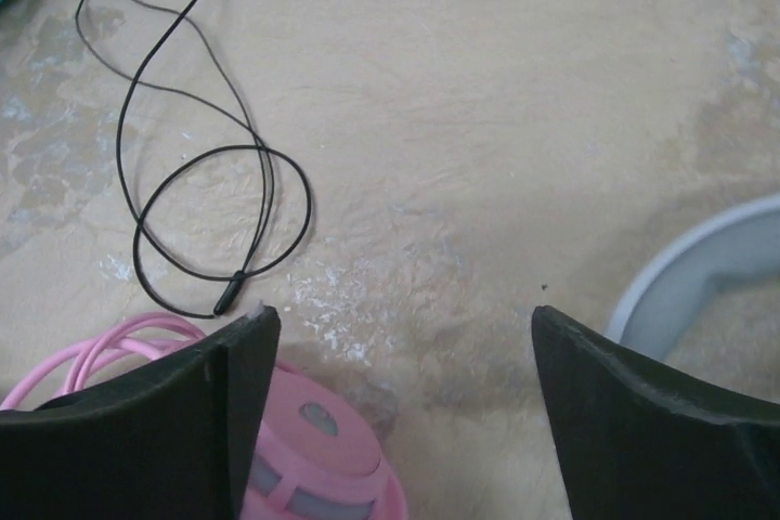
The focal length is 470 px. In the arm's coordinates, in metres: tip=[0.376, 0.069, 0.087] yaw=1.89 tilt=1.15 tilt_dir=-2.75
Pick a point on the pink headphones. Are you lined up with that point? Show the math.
Pink headphones: pixel (322, 473)
Where the gripper would land, going straight down: (433, 339)
Offset right in the image ≈ -0.025 m
Offset up in the image ≈ -0.047 m
Image right, in the arm's axes = (cos(yaw), sin(yaw)) = (cos(1.89), sin(1.89)) = (-0.314, 0.949)
Image up, in the arm's axes = (-sin(yaw), cos(yaw)) = (-0.949, -0.314)
Move = offset right · image right + offset up · image up = -0.025 · (-0.314, 0.949) + (-0.047) · (-0.949, -0.314) = (0.052, -0.009) m
Target = tip + move = (0.376, 0.069) + (0.052, -0.009) = (0.428, 0.060) m
Distance to move = √(0.052² + (-0.009)²) = 0.053 m
Lined up (within 0.02 m)? 0.053 ≥ 0.02, so no
